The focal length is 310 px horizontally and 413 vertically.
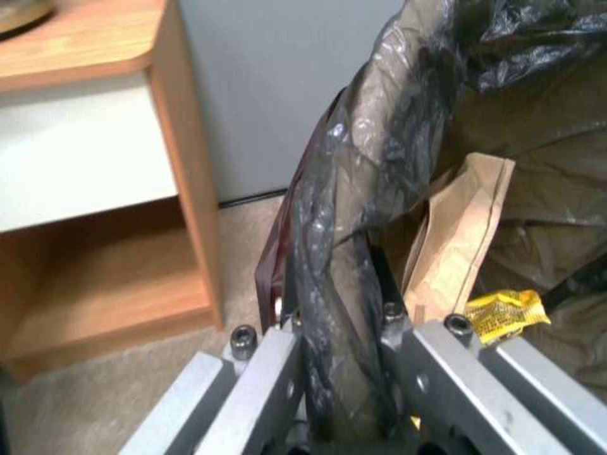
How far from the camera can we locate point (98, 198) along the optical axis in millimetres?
415

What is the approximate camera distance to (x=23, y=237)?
63.0cm

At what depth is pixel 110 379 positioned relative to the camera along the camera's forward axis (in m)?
0.61

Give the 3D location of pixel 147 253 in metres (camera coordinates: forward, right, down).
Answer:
(0.703, -0.353, 0.039)

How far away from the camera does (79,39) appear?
0.37 metres

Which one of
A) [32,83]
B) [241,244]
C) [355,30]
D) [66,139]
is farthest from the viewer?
[241,244]

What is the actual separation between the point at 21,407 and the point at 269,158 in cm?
64.6

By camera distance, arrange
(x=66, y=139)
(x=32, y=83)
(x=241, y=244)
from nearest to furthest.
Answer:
(x=32, y=83), (x=66, y=139), (x=241, y=244)

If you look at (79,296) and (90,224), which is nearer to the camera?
(79,296)

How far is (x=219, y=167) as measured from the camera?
32.58 inches

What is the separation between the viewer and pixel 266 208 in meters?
0.89

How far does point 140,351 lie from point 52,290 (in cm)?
21.3

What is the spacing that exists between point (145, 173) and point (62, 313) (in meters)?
0.38

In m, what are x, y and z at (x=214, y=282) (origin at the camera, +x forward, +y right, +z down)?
(0.628, -0.179, 0.078)

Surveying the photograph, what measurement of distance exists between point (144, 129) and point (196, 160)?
195 mm

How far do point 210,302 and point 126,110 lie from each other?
1.063 ft

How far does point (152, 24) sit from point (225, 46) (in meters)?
0.28

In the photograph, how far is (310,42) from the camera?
0.70 metres

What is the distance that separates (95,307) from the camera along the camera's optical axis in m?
0.62

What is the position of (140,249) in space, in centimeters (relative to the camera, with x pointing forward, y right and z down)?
(71.2, -37.5, 3.2)

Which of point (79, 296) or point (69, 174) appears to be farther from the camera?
point (79, 296)

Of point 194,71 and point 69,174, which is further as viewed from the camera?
point 194,71

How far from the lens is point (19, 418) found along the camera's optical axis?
1.862ft
